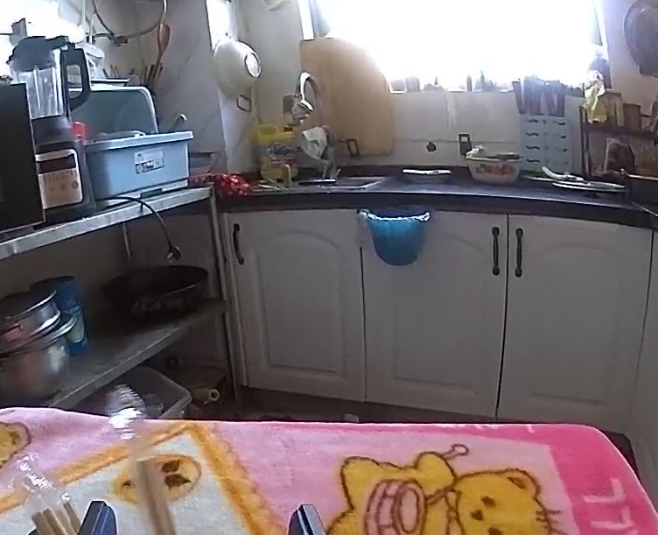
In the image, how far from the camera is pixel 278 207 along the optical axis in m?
1.553

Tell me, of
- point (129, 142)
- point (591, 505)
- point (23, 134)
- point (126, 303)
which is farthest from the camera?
point (126, 303)

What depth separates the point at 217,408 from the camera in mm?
1379

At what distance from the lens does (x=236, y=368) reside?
5.551 ft

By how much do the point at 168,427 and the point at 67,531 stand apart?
1.428ft

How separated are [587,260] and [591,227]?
8.7 centimetres

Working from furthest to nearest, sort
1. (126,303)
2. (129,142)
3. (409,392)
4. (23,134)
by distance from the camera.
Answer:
(409,392)
(126,303)
(129,142)
(23,134)

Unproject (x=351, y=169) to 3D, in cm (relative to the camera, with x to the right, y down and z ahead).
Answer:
(9.1, -36.1, 196.6)

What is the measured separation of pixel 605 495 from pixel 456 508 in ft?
0.520

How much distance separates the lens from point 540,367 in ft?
4.623

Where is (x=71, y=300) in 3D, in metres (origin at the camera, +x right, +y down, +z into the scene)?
(-0.608, 0.064, 1.176)

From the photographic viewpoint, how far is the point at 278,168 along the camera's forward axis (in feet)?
6.286

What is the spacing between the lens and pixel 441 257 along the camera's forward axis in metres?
1.431

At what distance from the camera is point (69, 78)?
3.541 feet

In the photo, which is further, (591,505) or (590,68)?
(590,68)

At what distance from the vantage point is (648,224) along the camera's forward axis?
1.234m

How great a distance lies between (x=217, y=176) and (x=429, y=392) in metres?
0.888

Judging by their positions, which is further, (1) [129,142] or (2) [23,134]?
(1) [129,142]

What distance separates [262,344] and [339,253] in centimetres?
40.5

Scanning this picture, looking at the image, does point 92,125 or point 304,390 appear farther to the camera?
point 304,390

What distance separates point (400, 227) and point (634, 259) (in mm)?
642

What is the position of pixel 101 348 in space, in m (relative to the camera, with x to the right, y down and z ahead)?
(-0.565, 0.193, 1.243)

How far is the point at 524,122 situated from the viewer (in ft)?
5.813
